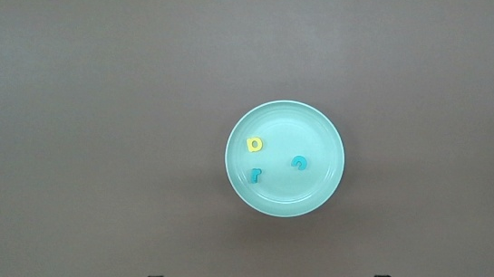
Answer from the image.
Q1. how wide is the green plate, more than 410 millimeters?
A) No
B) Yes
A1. A) No

